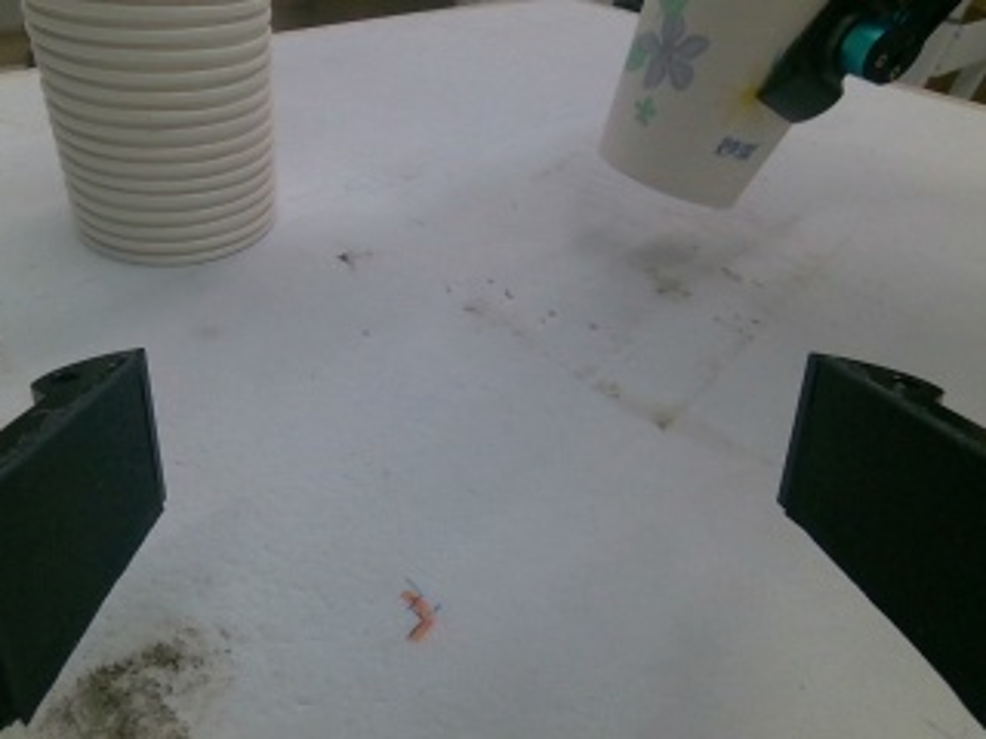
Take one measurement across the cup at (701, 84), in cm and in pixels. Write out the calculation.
Real size: about 4.5 cm
Edges: (627, 63), (760, 102)
Size in pixels = sqrt((760 - 627)^2 + (102 - 63)^2) = 139 px
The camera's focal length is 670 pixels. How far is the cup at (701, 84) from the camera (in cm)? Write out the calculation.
Distance from the camera = focal length * real size / size in pixels = 670 * 4.5 / 139 = 21.7 cm
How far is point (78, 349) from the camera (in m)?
0.19
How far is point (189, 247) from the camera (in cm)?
22.3
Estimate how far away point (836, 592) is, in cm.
14.8
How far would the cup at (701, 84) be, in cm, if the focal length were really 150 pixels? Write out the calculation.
Distance from the camera = focal length * real size / size in pixels = 150 * 4.5 / 139 = 4.9 cm
